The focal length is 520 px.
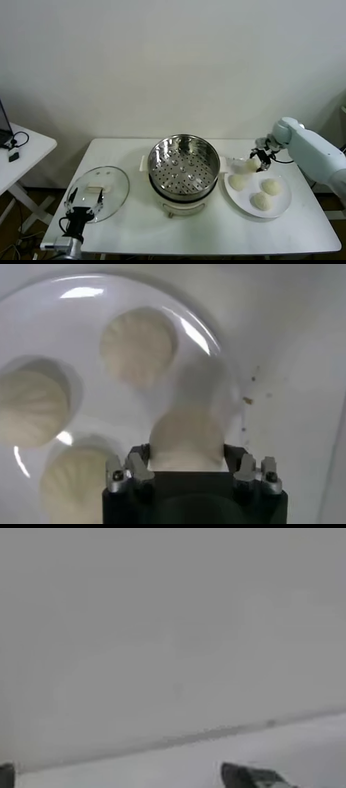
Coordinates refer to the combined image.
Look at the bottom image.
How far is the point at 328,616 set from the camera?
65.2cm

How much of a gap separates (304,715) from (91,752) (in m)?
0.275

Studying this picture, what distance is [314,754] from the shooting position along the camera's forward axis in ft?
1.901

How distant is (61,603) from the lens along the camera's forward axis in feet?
2.054

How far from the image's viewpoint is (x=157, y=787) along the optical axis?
560 mm

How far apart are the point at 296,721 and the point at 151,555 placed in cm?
27.5

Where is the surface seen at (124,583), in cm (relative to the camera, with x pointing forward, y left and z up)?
(62.6, 6.1, 9.1)

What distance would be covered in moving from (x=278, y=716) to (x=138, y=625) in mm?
211

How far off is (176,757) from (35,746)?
0.620ft

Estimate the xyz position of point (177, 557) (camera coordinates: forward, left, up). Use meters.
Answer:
(0.623, -0.003, 0.121)

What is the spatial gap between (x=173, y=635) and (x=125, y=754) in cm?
17.0

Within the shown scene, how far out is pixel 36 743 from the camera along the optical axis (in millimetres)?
666

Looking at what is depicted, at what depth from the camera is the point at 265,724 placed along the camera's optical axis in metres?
0.678

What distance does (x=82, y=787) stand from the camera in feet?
1.930

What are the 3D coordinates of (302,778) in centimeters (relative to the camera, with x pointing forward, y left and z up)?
(53.4, -12.5, -11.8)

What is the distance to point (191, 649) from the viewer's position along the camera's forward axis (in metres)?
0.651

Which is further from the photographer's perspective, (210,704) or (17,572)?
(210,704)

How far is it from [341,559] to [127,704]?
309mm

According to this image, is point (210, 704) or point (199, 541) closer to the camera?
point (199, 541)

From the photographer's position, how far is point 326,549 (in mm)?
633
